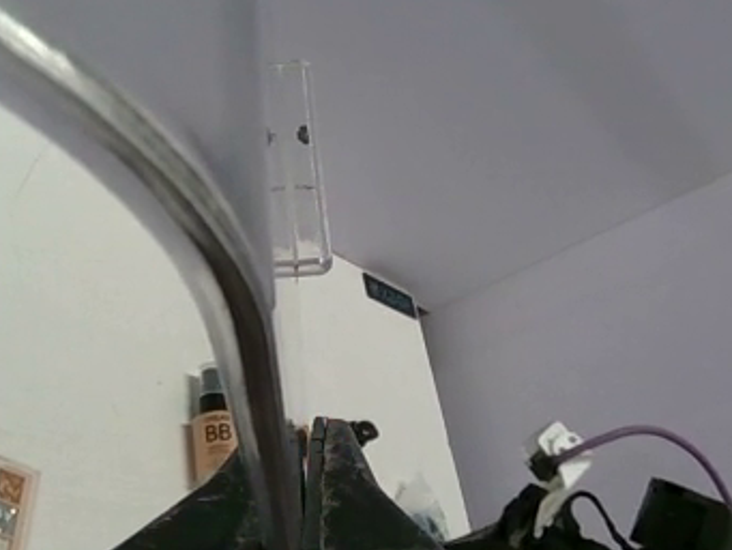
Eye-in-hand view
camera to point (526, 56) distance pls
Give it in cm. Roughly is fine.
73 centimetres
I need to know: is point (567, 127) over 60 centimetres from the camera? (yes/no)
yes
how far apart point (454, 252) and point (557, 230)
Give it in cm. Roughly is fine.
12 centimetres
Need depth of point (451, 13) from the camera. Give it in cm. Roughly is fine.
67 centimetres
